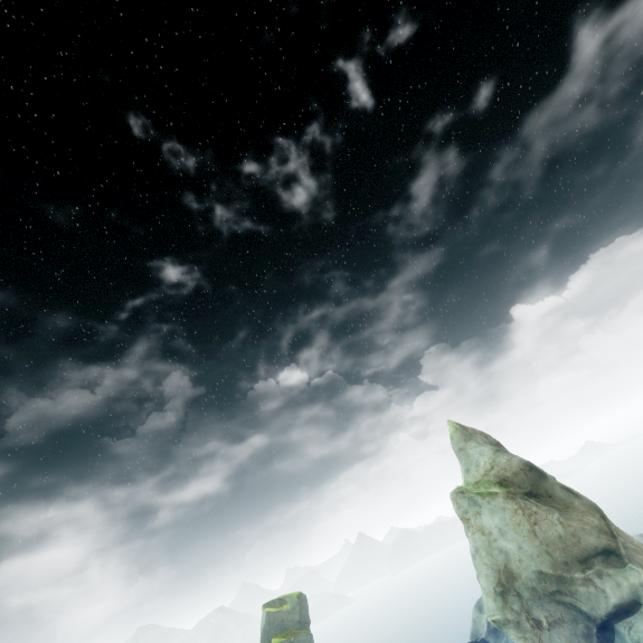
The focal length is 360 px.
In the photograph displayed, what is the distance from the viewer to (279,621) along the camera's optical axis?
5078cm

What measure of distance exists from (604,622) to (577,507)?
8113mm

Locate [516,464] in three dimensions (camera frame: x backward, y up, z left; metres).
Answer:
(-34.16, -14.67, -19.26)

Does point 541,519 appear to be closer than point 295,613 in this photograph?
Yes

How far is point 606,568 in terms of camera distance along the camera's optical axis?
1069 inches

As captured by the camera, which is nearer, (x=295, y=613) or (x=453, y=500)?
(x=453, y=500)

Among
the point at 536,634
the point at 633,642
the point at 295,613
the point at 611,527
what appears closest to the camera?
the point at 633,642

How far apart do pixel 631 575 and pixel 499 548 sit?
30.4ft

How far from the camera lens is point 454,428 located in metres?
40.9

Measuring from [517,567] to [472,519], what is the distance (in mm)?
4967

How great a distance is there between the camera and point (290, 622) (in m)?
50.5

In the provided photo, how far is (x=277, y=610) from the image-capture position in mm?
51662

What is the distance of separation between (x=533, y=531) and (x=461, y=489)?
6919mm

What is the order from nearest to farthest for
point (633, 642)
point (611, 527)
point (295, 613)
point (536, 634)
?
point (633, 642) → point (536, 634) → point (611, 527) → point (295, 613)

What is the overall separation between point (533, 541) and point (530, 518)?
182 centimetres

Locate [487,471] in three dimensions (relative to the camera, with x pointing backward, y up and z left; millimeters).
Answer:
(-35138, -15744, -16835)

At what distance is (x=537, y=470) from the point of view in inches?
1321

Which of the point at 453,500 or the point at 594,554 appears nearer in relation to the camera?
the point at 594,554

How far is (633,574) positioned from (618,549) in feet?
6.71

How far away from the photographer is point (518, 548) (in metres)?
30.1

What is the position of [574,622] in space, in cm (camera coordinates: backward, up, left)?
(-2684, -2424, -2005)

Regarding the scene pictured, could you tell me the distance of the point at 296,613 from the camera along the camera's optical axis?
167ft

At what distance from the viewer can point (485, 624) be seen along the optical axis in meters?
42.7
